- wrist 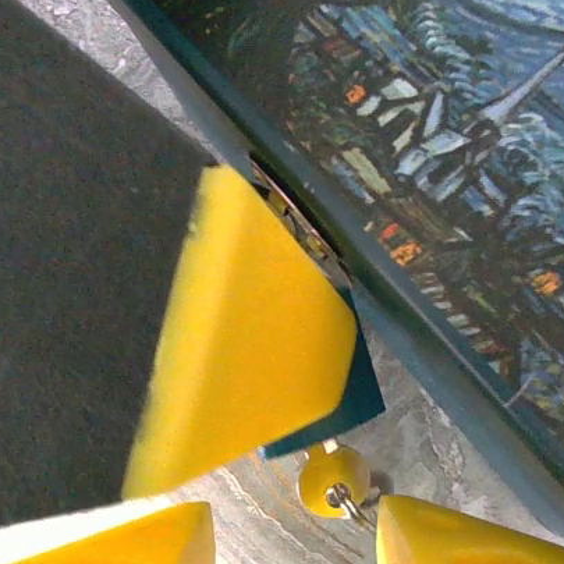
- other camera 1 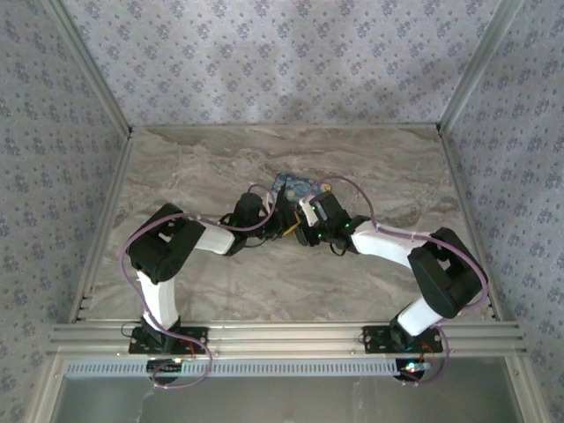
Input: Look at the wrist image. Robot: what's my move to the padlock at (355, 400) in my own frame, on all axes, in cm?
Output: 0.9cm right; 2.4cm up; 0.3cm forward
